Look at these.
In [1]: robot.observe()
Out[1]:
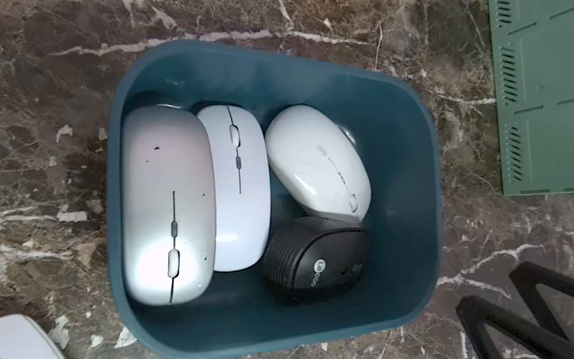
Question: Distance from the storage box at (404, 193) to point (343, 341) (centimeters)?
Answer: My estimate is 12.6 centimetres.

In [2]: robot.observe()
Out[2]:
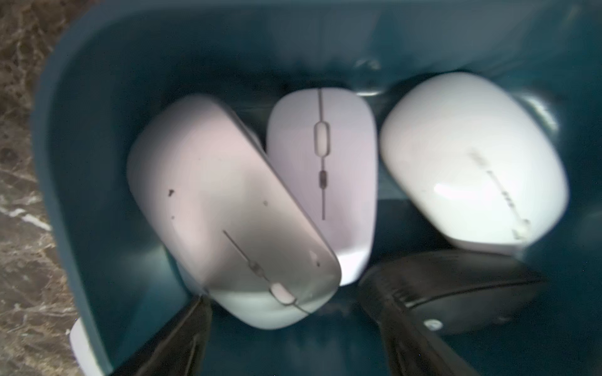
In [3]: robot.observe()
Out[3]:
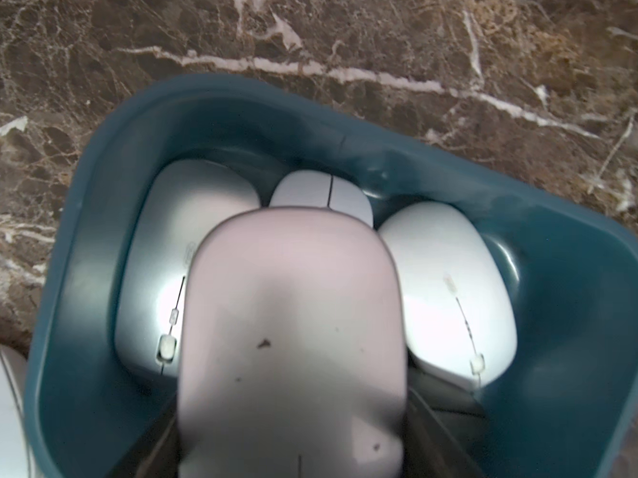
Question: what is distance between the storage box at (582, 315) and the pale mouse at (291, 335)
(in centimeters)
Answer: It's about 16.7 centimetres.

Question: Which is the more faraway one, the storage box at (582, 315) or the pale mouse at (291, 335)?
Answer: The more distant is the storage box.

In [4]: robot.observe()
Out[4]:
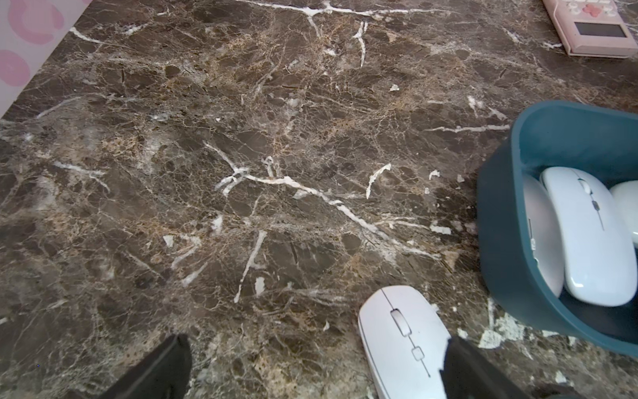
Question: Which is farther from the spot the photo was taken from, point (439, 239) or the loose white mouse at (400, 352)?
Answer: It's point (439, 239).

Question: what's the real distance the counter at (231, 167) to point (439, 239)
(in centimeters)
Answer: Estimated: 19.2 centimetres.

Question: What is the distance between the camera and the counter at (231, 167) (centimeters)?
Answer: About 24.1 centimetres.

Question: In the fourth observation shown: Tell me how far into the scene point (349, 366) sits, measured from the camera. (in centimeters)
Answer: Looks like 19.0 centimetres.

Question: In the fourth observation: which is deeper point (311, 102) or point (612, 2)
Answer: Point (612, 2), I'd say.

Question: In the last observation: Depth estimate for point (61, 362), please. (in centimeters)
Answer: Roughly 17.9 centimetres from the viewpoint.

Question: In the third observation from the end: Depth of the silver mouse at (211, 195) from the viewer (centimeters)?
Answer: Depth: 8.1 centimetres.

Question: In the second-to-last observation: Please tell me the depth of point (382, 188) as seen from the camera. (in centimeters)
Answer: Close to 17.9 centimetres.

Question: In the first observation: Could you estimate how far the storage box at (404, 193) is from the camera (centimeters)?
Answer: It's roughly 32.8 centimetres from the lens.

